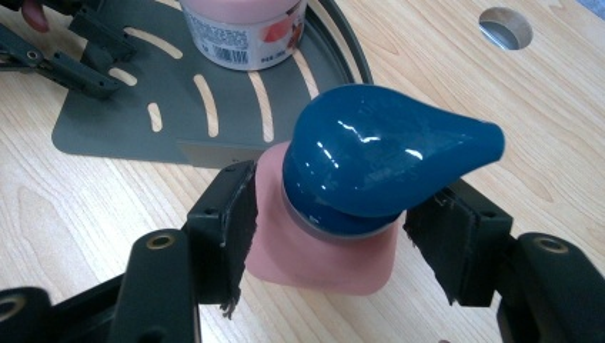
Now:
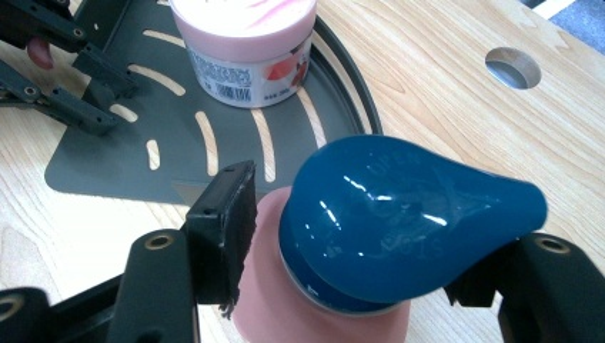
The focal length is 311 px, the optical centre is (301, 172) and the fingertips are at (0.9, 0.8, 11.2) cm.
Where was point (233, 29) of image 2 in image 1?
out of view
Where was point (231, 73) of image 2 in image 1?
[228, 35]
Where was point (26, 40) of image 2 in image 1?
[20, 2]
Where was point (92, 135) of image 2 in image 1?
[94, 98]
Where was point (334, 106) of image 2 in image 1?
[329, 68]
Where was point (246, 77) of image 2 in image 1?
[243, 39]
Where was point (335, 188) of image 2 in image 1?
[329, 130]
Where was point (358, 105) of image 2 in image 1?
[352, 65]
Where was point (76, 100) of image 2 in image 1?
[77, 64]
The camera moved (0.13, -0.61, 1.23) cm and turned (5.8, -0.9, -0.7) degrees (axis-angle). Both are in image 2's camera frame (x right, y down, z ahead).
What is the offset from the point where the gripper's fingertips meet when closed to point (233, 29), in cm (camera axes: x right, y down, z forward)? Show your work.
In image 1: out of view, so can't triangulate
Depth by eye ≈ 17.8 cm
Right of the camera = (x - centre x) × depth / focal length = (233 - 301) × 17.8 / 311 = -3.9 cm
Down from the camera = (y - centre y) × depth / focal length = (29 - 172) × 17.8 / 311 = -8.2 cm
From the fingertips = (right, down, depth) - fingertips = (-3.9, -8.2, 17.8) - (0.9, 0.8, 11.2) = (-4.8, -9.0, 6.6) cm
Is that point where the fingertips would close? no
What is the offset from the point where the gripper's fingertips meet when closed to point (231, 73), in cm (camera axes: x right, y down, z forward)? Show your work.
In image 1: (228, 35)
Lens distortion: small
Corrected for the turn = (228, 35) rotated by (-5.8, 0.9, 0.7) degrees = (237, 71)
Parallax in x = 237 - 231 = 6 px, too small to triangulate
Depth by eye ≈ 20.2 cm
Right of the camera = (x - centre x) × depth / focal length = (231 - 301) × 20.2 / 311 = -4.5 cm
Down from the camera = (y - centre y) × depth / focal length = (73 - 172) × 20.2 / 311 = -6.4 cm
From the fingertips = (right, down, depth) - fingertips = (-4.5, -6.4, 20.2) - (0.9, 0.8, 11.2) = (-5.4, -7.2, 9.0) cm
Is that point where the fingertips would close? no
